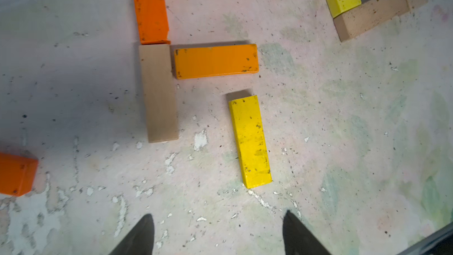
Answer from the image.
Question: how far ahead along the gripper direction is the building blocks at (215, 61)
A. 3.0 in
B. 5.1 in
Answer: B

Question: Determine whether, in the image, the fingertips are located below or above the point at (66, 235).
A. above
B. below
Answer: A

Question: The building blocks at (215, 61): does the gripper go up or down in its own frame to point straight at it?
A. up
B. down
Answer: A

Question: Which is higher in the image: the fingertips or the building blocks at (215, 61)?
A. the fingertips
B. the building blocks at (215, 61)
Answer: B

